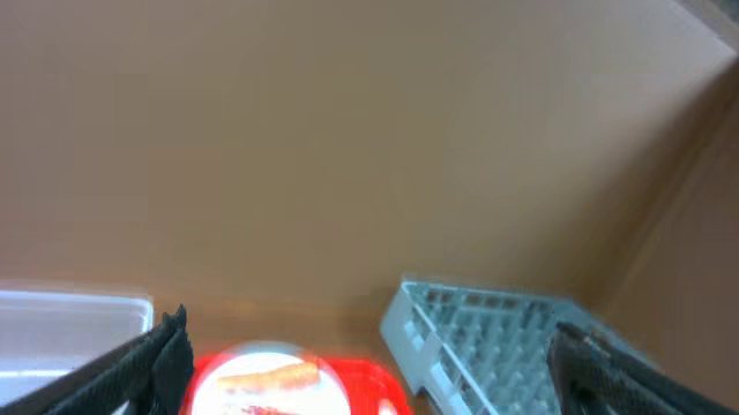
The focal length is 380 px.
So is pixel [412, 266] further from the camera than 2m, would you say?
no
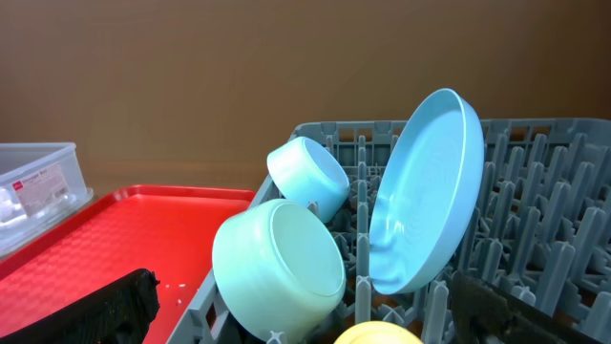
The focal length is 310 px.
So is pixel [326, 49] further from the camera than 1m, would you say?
no
